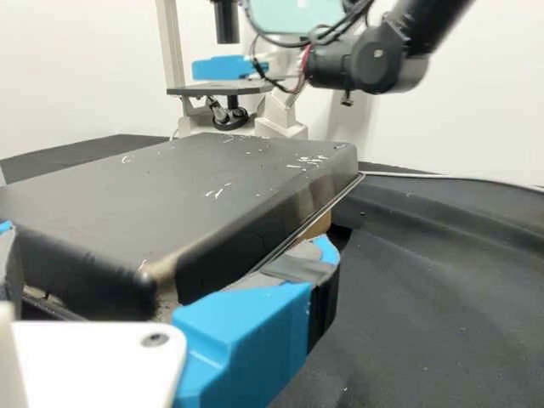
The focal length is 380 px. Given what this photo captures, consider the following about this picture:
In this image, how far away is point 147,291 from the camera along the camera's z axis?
8.00 inches

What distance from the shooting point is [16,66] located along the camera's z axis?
109.6 cm

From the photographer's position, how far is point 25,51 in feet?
3.555

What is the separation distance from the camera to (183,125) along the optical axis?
717 mm
